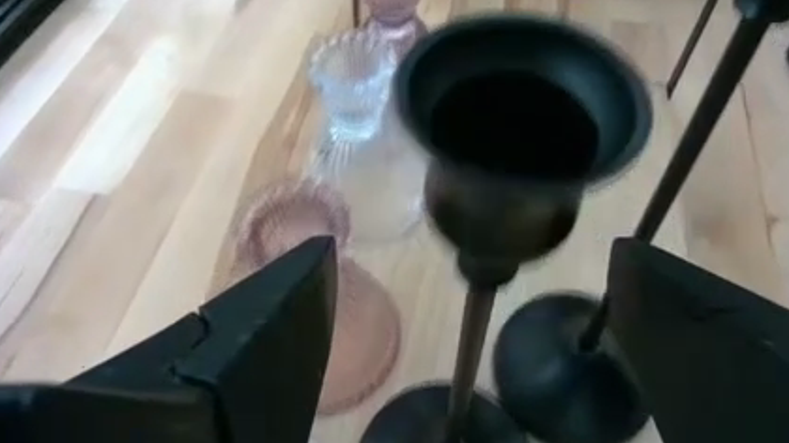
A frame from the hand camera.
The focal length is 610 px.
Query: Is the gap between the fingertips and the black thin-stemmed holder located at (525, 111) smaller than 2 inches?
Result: Yep.
